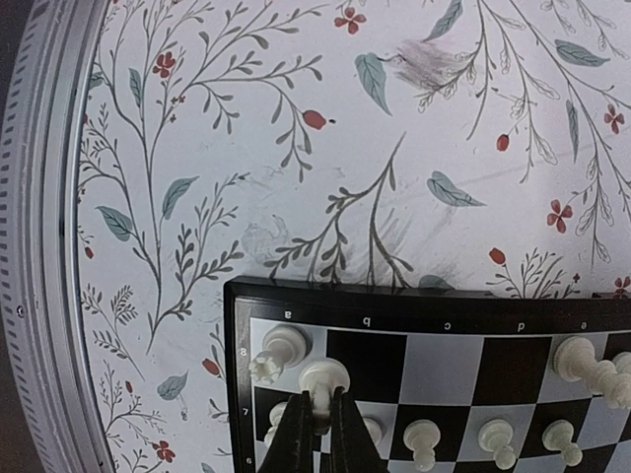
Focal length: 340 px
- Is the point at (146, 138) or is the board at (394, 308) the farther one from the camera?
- Probably the point at (146, 138).
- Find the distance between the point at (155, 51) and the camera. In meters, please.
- I'd estimate 0.160m.
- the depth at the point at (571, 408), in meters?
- I'd say 0.108m.
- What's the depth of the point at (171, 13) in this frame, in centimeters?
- The point at (171, 13) sits about 15.8cm away.
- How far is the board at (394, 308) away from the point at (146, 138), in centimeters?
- Straight line: 15.2cm.
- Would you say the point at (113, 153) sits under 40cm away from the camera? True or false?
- True
